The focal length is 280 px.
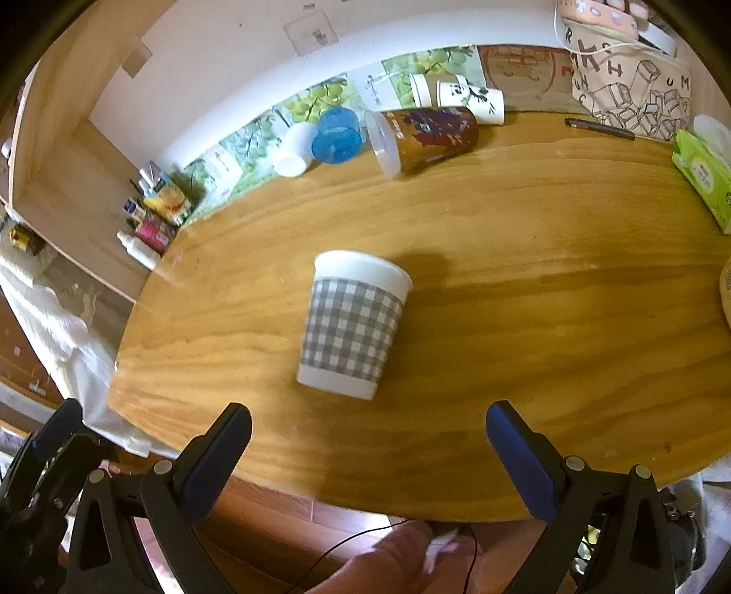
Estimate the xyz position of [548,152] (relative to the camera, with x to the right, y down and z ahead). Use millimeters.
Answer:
(207, -198, 235)

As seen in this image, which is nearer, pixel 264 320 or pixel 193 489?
pixel 193 489

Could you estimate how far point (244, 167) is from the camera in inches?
20.10

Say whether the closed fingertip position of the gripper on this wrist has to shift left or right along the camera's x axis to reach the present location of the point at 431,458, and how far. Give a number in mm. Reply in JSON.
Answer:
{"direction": "right", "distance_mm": 39}

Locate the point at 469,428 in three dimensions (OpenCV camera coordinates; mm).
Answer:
(64, 68, 165)

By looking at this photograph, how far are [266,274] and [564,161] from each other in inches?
14.56

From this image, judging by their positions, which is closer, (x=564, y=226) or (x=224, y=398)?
(x=564, y=226)

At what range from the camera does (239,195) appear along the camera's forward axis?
1.509ft

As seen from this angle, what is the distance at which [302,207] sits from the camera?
0.345 meters

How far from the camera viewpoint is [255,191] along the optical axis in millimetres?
436

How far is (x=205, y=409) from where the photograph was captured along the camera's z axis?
10.28 inches

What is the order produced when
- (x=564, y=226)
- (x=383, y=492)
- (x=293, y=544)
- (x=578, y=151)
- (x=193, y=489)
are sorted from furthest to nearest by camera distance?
1. (x=293, y=544)
2. (x=578, y=151)
3. (x=564, y=226)
4. (x=383, y=492)
5. (x=193, y=489)

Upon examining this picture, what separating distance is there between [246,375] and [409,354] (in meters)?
0.162

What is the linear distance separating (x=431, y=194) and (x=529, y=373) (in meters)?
0.199

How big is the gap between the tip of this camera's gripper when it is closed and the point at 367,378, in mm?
40

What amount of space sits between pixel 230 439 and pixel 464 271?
19.8cm

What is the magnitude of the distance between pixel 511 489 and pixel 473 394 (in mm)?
70

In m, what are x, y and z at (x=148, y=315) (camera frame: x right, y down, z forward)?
(-0.435, -0.014, 0.428)

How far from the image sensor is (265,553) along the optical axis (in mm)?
848

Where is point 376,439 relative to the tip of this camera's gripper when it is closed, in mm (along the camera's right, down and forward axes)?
(3, 45, 56)

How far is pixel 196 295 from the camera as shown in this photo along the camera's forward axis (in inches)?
14.31

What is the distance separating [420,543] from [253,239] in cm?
80.9

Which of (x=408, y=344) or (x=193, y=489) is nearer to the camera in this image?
(x=193, y=489)

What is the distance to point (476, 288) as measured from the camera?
205 millimetres

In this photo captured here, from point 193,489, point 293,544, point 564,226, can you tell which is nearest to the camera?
point 193,489

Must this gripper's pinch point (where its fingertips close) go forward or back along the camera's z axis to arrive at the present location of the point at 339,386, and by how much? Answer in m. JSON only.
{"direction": "forward", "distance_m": 0.035}

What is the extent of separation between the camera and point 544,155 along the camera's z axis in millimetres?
235
